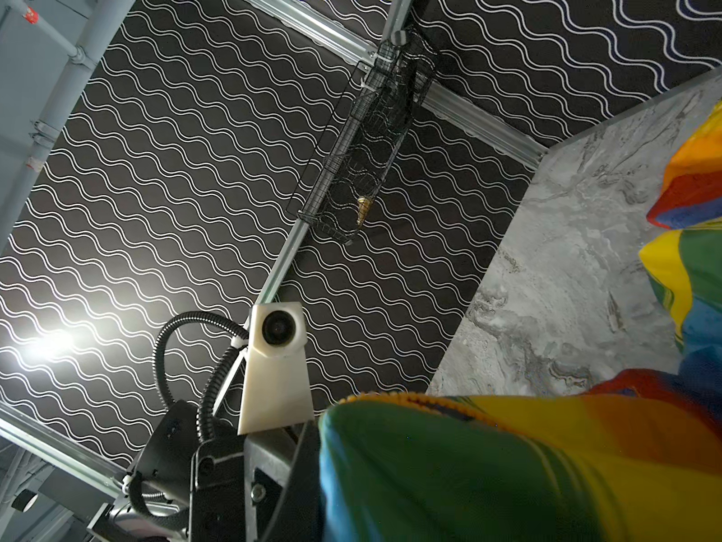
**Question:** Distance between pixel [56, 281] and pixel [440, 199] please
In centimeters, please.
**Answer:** 86.2cm

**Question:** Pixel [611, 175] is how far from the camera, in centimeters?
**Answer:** 47.9cm

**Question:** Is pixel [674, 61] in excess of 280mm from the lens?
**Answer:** yes

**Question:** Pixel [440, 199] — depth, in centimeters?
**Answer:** 72.0cm

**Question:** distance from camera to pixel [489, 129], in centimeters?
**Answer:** 71.1cm

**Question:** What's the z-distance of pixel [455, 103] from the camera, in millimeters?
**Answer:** 693mm

